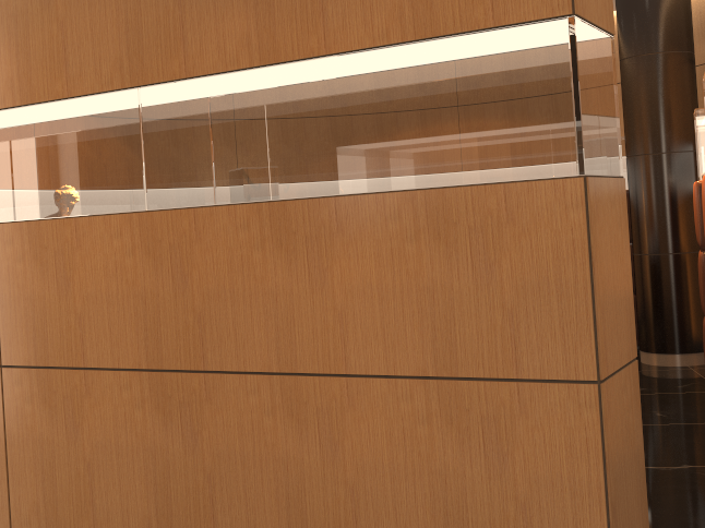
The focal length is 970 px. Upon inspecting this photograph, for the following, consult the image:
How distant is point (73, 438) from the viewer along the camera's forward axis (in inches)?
131

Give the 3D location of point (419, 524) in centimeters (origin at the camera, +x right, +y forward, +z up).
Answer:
(18, 271, -71)

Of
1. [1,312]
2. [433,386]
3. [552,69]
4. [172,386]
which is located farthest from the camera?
[1,312]

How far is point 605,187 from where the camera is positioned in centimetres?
256

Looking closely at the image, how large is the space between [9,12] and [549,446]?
2.34 meters

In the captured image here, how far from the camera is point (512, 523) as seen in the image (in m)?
2.58

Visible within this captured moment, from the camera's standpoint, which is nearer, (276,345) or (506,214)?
(506,214)

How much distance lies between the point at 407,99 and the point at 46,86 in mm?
1377

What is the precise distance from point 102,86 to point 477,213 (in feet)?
4.53

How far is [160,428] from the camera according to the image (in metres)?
3.13

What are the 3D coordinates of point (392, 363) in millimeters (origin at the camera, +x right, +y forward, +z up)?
(110, 2714, -276)

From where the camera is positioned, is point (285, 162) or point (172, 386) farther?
point (172, 386)

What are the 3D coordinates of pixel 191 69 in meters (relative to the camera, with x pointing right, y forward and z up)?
(-0.50, 2.98, 0.61)

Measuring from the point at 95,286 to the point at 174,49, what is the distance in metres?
0.84

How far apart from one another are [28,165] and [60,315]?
1.78 ft

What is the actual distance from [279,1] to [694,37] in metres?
7.11

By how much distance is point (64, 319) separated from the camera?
10.9 ft

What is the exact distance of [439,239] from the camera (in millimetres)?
2620

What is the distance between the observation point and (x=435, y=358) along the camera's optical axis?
265 cm

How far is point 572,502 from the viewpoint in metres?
2.50

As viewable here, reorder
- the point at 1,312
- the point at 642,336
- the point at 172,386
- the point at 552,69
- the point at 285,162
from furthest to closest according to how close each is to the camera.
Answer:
the point at 642,336
the point at 1,312
the point at 172,386
the point at 285,162
the point at 552,69

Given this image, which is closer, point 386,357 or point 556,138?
point 556,138

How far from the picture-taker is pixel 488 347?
257cm
